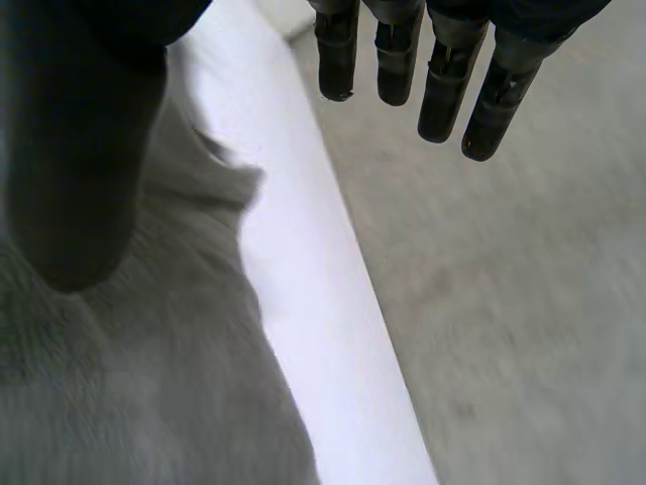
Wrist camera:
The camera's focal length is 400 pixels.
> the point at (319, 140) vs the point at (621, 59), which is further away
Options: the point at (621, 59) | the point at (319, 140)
the point at (319, 140)
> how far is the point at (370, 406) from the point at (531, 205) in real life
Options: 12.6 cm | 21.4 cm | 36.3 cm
36.3 cm
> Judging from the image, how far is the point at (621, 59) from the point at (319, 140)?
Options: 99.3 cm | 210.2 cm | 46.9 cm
46.9 cm
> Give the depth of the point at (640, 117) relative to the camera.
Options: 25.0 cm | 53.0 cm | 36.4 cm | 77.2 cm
53.0 cm
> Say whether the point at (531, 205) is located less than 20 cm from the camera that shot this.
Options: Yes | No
No
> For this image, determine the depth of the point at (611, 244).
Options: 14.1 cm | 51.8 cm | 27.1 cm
51.8 cm
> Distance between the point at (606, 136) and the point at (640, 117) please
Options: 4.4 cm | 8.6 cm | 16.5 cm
4.4 cm
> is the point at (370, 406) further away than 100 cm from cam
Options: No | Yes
No
